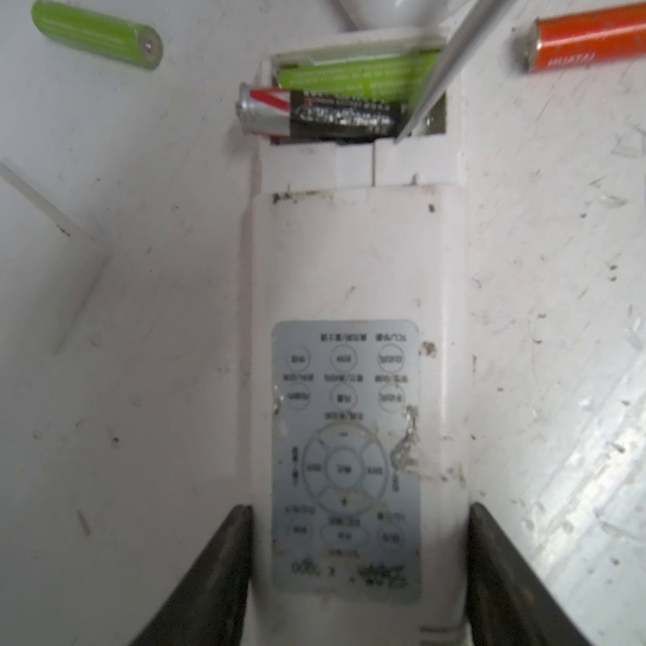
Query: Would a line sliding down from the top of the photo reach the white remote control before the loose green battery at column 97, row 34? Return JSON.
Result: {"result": "no"}
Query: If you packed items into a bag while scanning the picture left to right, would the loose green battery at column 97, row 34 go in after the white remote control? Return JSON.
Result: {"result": "no"}
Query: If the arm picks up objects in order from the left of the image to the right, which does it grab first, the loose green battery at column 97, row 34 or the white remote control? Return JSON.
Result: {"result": "the loose green battery"}
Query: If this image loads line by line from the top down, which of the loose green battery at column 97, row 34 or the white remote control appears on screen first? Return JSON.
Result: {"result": "the loose green battery"}
